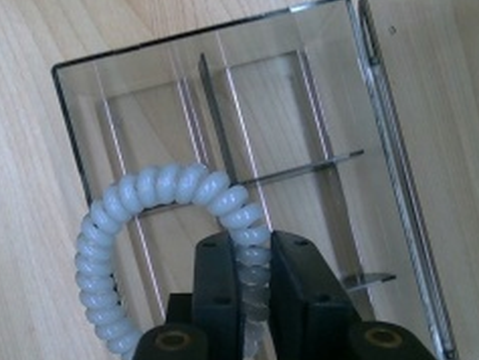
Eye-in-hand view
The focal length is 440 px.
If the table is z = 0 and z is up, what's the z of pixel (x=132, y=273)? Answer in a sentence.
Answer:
It's 0.0 centimetres up.
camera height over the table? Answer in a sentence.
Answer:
The camera is at 22.2 centimetres.
